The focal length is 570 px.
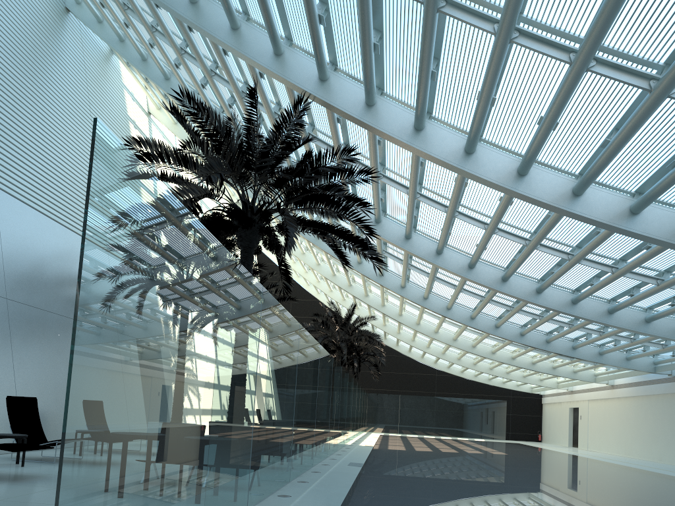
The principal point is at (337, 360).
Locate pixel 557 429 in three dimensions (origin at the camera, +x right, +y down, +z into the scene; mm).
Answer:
(13580, 4314, 35396)

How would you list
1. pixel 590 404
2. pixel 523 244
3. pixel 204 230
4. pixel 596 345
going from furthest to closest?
pixel 590 404 > pixel 596 345 > pixel 523 244 > pixel 204 230

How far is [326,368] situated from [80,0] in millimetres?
13876

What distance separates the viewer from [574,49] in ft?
21.9

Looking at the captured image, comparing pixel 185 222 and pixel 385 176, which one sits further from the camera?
pixel 385 176

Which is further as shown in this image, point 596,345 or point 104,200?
point 596,345

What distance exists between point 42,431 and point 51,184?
7.20 metres

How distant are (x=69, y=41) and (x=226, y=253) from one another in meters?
16.5

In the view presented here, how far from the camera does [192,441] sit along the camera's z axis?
4.68 metres

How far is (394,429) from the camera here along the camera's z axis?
38656mm

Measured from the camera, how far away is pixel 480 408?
38265mm

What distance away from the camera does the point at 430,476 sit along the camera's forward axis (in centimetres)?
1232

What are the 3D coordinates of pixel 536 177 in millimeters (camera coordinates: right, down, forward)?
(3309, -3037, 9568)

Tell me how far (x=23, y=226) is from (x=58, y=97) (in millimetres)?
5112

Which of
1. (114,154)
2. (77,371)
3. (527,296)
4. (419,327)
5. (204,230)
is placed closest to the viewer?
(77,371)

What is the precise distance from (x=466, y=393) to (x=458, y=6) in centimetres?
3430

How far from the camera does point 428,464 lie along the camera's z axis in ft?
50.8

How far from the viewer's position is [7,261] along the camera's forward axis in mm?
12519

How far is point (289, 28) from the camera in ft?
32.6

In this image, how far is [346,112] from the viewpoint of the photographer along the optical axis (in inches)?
393

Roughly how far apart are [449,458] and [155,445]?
15.1 metres

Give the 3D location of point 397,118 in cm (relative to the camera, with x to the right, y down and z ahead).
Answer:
(104, -415, 989)

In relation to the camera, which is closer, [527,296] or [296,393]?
[296,393]
